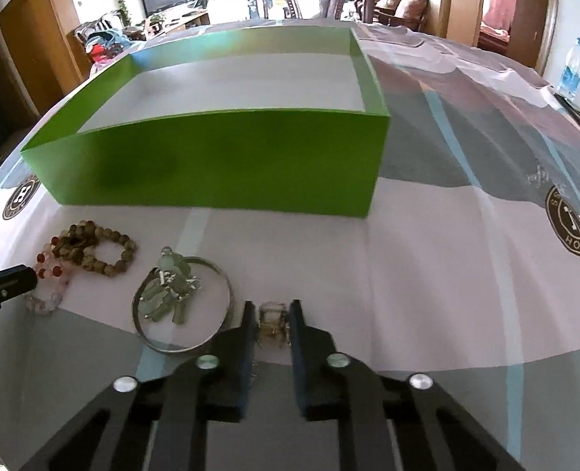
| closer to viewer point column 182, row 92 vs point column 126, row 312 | point column 126, row 312 |
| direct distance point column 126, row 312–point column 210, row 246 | 6.7 centimeters |
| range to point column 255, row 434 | 10.1 centimeters |
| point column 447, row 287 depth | 13.9 centimeters |
